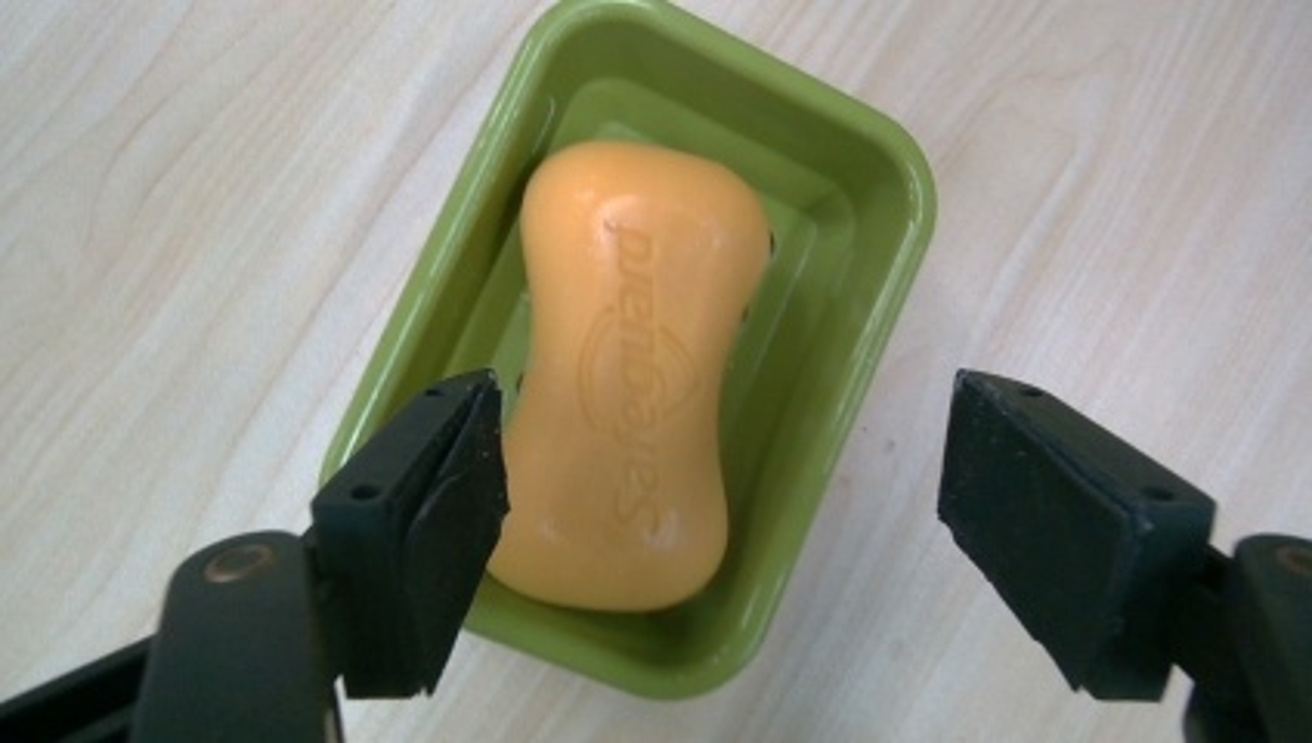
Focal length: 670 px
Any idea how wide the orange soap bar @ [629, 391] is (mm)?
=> roughly 38 mm
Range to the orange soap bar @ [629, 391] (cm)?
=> Somewhere near 12.4 cm.
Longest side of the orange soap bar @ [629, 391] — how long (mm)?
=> Roughly 91 mm.
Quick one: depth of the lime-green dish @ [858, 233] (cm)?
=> About 15.5 cm from the camera.
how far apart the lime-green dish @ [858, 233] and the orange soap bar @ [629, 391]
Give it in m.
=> Close to 0.070 m.
